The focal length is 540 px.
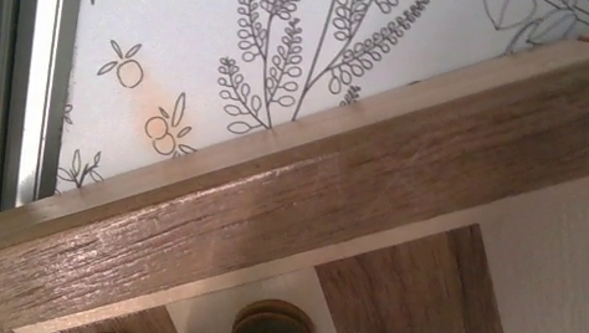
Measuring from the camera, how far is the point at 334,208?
0.306ft

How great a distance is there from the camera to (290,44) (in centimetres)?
11.1

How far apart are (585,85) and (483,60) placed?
27 mm

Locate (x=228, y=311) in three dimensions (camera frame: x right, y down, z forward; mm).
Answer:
(-13, 28, 101)

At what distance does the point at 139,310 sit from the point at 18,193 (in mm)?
47

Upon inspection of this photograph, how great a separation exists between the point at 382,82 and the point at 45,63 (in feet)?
0.238

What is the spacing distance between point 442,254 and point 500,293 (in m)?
0.013

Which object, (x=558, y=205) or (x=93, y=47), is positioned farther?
(x=93, y=47)

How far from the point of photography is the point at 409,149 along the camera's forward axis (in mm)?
90

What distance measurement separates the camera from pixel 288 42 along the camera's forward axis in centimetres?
11.1

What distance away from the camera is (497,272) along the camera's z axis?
3.78 inches

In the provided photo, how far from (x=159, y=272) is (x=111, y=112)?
0.039m

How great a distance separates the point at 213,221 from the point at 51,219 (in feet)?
0.107

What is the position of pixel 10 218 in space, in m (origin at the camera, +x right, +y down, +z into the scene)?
(-0.062, 0.011, 0.112)

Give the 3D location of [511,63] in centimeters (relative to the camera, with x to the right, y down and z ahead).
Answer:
(3.9, -1.9, 10.1)

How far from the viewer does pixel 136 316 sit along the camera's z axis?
10.2 centimetres

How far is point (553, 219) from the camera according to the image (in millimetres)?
93

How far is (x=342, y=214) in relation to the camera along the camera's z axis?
9.4cm

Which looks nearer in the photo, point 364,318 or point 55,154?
point 364,318

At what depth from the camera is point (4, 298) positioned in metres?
0.102

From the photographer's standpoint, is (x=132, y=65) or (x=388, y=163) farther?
(x=132, y=65)
